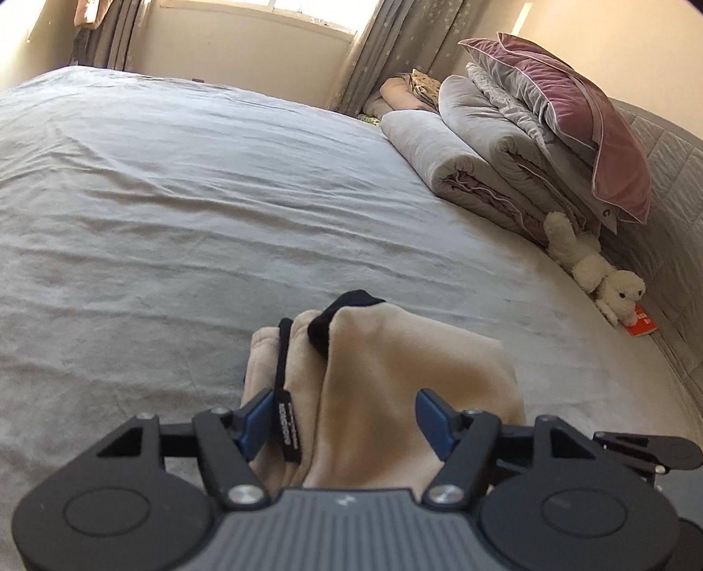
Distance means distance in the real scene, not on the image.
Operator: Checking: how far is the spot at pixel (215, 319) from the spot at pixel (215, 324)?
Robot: ~0.4 centimeters
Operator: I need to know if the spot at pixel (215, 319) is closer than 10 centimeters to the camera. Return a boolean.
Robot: false
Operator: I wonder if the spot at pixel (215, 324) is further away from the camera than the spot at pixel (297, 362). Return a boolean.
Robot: true
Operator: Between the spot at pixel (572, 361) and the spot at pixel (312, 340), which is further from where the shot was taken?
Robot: The spot at pixel (572, 361) is the more distant one.
